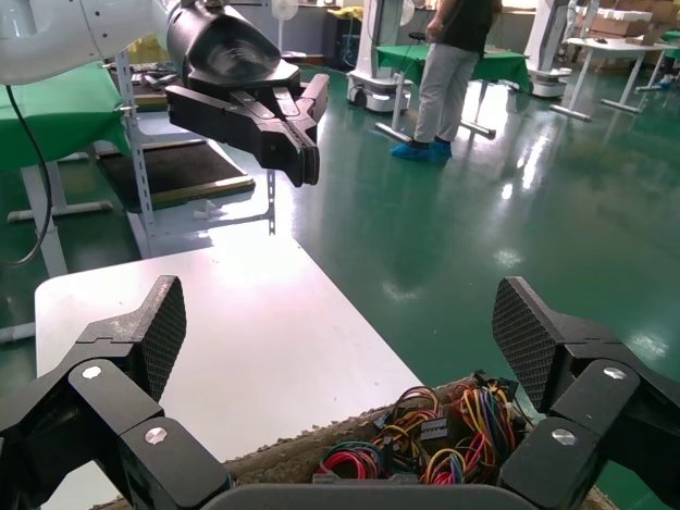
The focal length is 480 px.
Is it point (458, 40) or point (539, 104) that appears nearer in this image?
point (458, 40)

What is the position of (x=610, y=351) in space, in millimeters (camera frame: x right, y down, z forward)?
(61, 22, 110)

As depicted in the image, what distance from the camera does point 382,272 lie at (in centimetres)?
217.2

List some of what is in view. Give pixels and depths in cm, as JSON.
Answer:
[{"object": "bundles", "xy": [430, 435], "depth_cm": 35.6}, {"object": "person", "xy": [453, 60], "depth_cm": 293.2}]

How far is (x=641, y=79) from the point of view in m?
5.566

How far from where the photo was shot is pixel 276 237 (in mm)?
1139

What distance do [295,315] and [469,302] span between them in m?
1.279

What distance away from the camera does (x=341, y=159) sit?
10.726 feet

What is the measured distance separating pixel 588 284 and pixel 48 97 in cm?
224.2

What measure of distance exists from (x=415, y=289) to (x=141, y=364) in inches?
78.53

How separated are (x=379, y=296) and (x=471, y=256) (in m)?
0.590

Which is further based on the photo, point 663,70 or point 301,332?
point 663,70

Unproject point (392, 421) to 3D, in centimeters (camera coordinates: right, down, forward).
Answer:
(4.2, 13.6, 38.9)

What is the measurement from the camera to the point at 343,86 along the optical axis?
4.788m

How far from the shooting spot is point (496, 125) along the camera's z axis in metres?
4.110

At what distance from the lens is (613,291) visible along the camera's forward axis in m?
2.199

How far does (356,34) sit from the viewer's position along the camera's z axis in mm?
4689

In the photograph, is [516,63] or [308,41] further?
[308,41]
